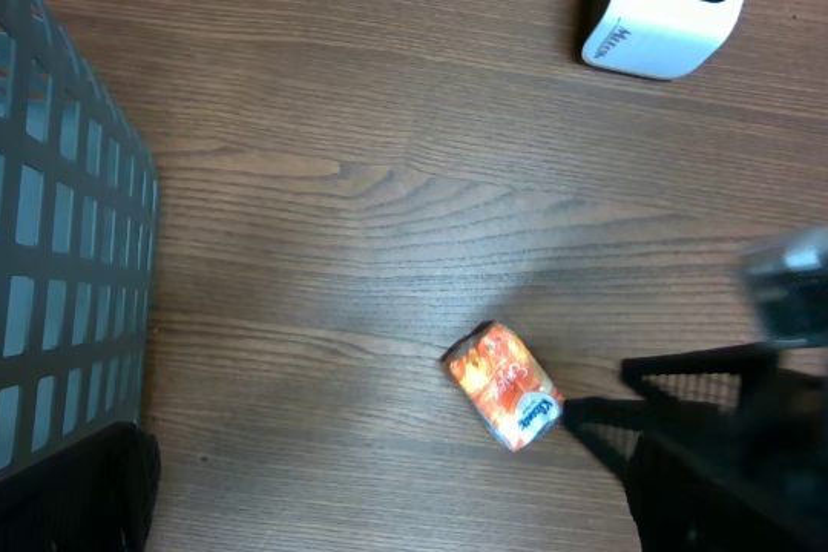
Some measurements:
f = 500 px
<question>Distance between end-effector fingertips and the small orange packet in cm? Roughly is fine.</question>
<answer>26 cm</answer>
